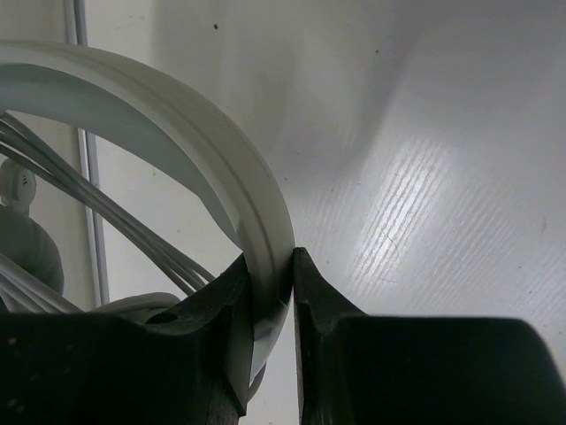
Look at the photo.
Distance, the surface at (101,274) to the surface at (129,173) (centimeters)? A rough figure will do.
I'd say 20 cm.
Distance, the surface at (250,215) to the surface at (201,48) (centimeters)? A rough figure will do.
I'd say 20 cm.
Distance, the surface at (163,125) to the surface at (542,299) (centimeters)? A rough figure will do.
I'd say 25 cm.
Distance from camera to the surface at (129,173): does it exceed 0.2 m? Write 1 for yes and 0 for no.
1
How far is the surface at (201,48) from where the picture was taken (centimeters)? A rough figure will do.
The camera is 26 cm from the surface at (201,48).
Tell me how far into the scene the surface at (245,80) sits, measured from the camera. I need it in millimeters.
That's 252 mm.
